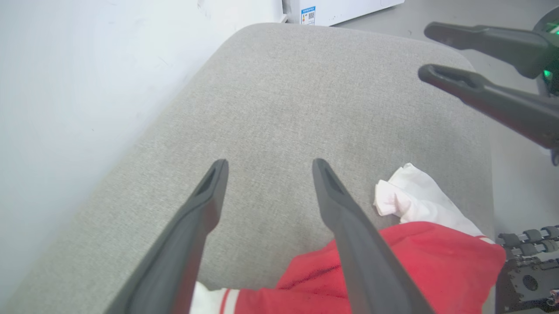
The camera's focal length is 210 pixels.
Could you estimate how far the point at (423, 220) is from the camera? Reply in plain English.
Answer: The photo places the point at (423, 220) at a depth of 0.188 metres.
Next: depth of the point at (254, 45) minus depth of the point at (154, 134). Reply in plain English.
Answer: The point at (254, 45) is more remote from the camera than the point at (154, 134) by 0.115 metres.
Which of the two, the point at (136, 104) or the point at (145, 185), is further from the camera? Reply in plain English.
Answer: Between the point at (145, 185) and the point at (136, 104), the one that lies farther from the camera is the point at (136, 104).
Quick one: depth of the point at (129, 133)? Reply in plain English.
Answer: In this image, the depth of the point at (129, 133) is roughly 0.509 metres.
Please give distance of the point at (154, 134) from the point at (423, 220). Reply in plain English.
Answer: The point at (154, 134) and the point at (423, 220) sit about 0.389 metres from each other.
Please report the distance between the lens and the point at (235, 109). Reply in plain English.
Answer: Measured from the camera, the point at (235, 109) is 0.353 metres away.
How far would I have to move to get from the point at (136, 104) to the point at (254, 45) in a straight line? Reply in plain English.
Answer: The point at (254, 45) lies at a distance from the point at (136, 104) of about 0.316 metres.
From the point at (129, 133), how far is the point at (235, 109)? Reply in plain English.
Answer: The segment joining the point at (129, 133) and the point at (235, 109) has a length of 0.331 metres.
